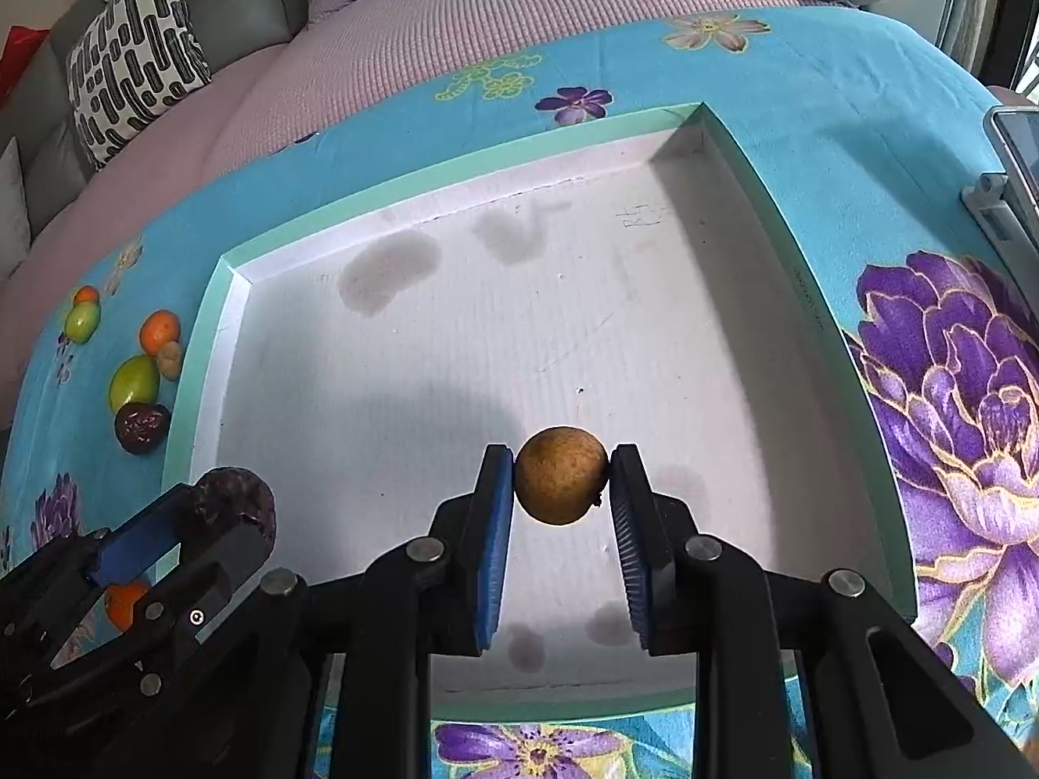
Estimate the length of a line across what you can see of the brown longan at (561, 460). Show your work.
Actual size ≈ 2.5 cm
Edge pixels: (556, 525), (565, 426)
Apparent size = √((565 − 556)² + (525 − 426)²) = 99 px
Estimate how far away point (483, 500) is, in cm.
9.2
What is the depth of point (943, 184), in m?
0.185
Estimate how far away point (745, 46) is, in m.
0.274
